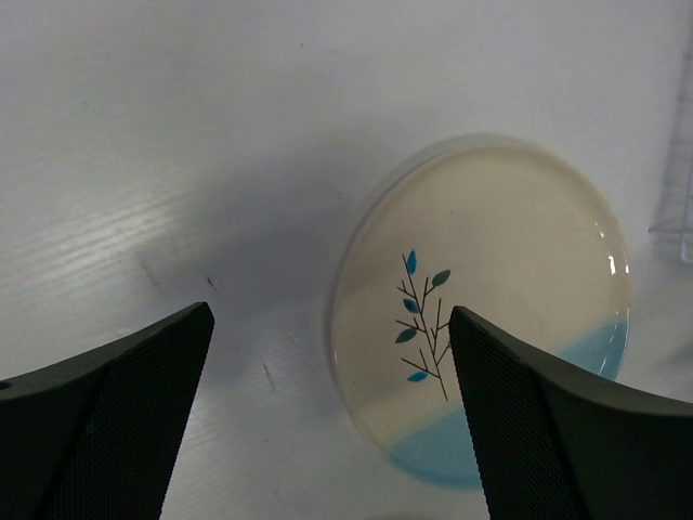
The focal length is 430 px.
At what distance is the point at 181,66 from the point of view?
195 mm

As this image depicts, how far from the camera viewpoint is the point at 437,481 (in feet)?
0.849

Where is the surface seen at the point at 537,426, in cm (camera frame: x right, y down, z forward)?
(3.8, 3.2, 8.3)

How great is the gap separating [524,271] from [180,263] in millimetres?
197

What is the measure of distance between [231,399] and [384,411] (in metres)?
0.087

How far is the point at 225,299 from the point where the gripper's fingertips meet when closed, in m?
0.082

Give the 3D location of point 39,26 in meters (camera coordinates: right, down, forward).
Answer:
(-0.129, -0.100, 0.178)

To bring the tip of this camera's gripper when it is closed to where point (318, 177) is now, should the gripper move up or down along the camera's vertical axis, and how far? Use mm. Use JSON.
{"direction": "up", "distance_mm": 62}

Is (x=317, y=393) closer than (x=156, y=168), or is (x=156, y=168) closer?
(x=156, y=168)

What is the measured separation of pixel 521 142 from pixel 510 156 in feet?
0.040

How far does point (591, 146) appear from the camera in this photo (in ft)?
0.887

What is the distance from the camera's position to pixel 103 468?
8.7 centimetres

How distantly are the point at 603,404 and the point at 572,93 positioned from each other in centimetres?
25.5

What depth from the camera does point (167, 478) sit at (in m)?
0.118

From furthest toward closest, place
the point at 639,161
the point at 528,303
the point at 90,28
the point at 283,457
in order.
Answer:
1. the point at 639,161
2. the point at 528,303
3. the point at 283,457
4. the point at 90,28

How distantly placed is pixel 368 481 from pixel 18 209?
0.226 metres

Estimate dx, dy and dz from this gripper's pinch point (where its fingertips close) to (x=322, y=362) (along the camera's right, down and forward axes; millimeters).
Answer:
(-6, 36, 80)

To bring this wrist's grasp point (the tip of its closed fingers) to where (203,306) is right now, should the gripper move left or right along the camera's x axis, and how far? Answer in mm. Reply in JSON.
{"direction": "left", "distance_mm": 43}

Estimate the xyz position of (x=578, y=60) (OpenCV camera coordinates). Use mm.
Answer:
(146, -126, 261)

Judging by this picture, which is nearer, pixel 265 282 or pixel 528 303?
pixel 265 282

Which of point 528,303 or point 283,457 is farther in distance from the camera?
point 528,303

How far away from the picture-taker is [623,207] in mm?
284

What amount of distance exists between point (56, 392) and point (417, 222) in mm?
191

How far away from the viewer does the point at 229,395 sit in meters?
0.217

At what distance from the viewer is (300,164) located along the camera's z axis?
0.708ft

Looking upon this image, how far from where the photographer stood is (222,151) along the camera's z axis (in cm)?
20.4

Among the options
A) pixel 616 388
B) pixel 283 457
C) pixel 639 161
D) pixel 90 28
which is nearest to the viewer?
pixel 616 388
